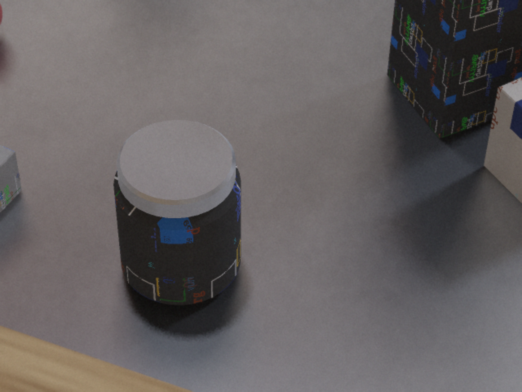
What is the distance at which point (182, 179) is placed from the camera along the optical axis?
790 mm

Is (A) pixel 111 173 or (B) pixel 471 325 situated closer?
(B) pixel 471 325

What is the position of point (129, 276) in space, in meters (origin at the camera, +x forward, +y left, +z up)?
(0.844, 0.081, -0.049)

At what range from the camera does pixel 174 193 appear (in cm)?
78.2

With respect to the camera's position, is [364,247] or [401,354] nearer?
[401,354]

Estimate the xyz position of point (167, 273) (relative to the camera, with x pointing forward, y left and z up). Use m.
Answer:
(0.819, 0.055, -0.046)

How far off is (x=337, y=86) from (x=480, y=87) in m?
0.108

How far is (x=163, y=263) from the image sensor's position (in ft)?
2.666

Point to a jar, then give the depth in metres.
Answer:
(178,211), 0.783 metres

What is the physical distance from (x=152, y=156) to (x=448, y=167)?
229mm

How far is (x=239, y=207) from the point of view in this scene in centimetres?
82.0

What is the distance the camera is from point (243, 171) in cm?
92.6

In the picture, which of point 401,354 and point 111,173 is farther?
point 111,173

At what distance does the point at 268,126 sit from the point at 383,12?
0.152 meters

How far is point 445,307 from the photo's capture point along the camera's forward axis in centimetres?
84.9

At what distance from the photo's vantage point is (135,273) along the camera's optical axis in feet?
2.737

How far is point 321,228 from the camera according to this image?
35.11 inches
